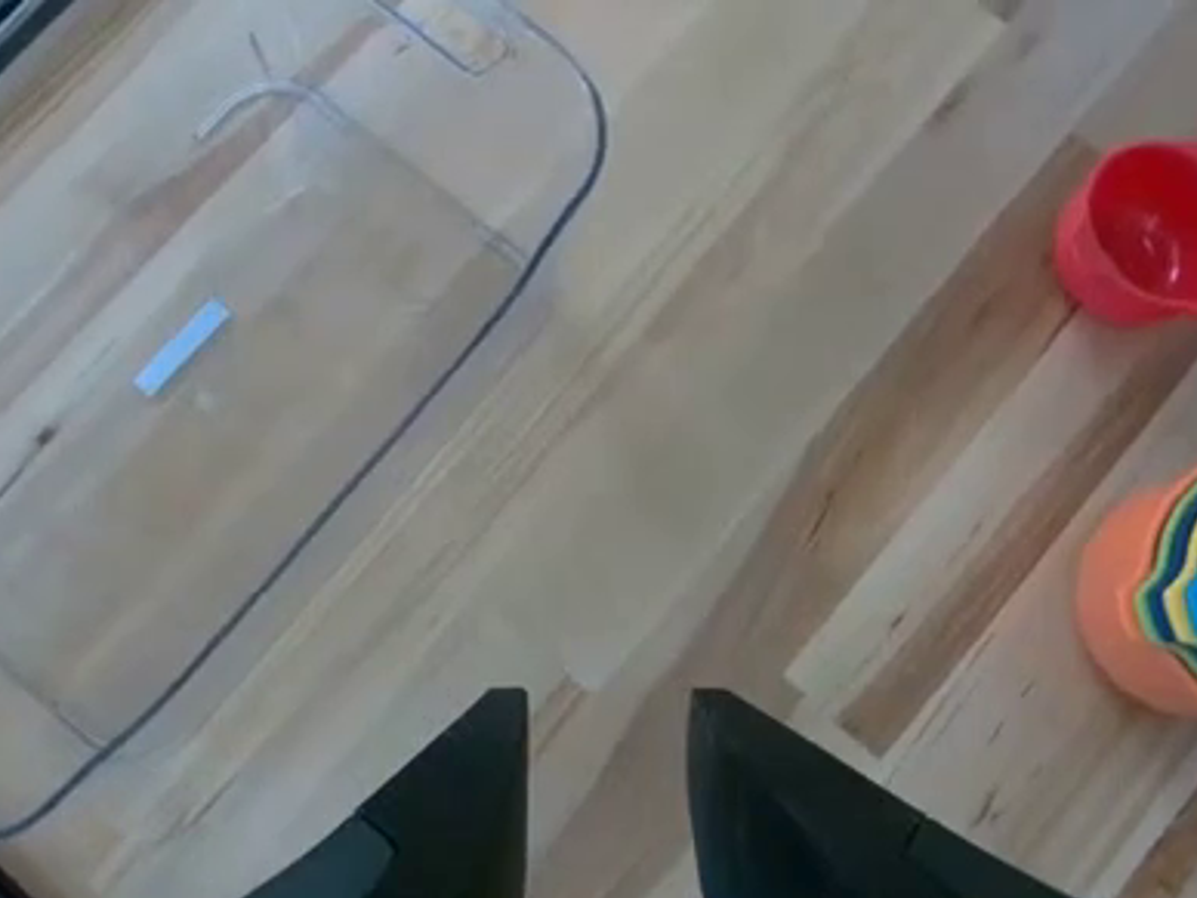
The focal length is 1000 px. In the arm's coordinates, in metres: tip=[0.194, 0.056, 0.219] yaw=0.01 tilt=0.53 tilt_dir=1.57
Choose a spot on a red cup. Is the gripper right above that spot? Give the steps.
Red cup: pixel (1183, 217)
Spot straight below the gripper: (558, 746)
Offset right in the image ~ 0.224 m
Offset up in the image ~ 0.183 m
Image right, in the arm's axes = (cos(yaw), sin(yaw)) = (cos(0.01), sin(0.01)) = (1.000, 0.010)
Image up, in the arm's axes = (-sin(yaw), cos(yaw)) = (-0.010, 1.000)
Move = offset right * image right + offset up * image up = 0.224 * (1.000, 0.010) + 0.183 * (-0.010, 1.000) = (0.222, 0.185) m
New position = tip + move = (0.194, 0.056) + (0.222, 0.185) = (0.416, 0.241) m
Length of the move = sqrt(0.222**2 + 0.185**2) = 0.289 m
Lined up (within 0.02 m)? 0.289 >= 0.02, so no
